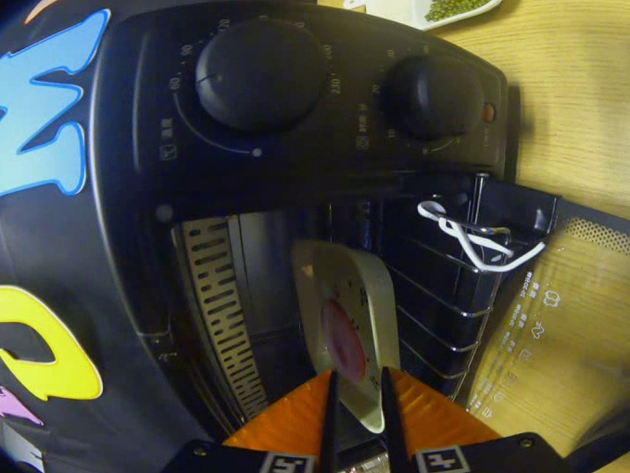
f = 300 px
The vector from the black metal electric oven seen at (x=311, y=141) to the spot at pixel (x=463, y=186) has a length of 7.6 centimetres.
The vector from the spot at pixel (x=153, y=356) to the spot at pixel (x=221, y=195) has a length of 7.1 centimetres.
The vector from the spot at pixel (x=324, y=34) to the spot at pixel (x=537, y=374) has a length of 20.1 centimetres.
